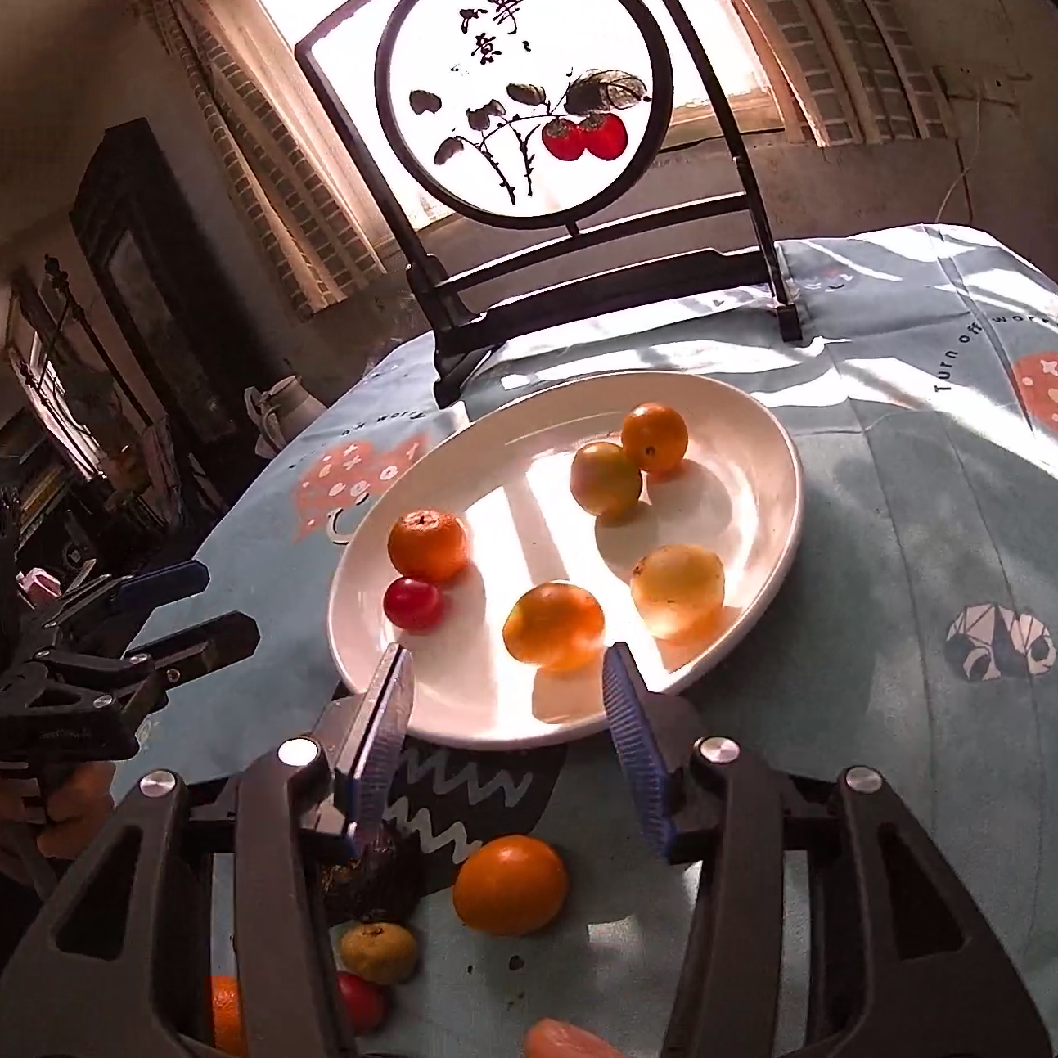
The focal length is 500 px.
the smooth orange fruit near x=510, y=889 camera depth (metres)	0.125
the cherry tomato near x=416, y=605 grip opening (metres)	0.032
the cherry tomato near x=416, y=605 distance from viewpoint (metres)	0.251
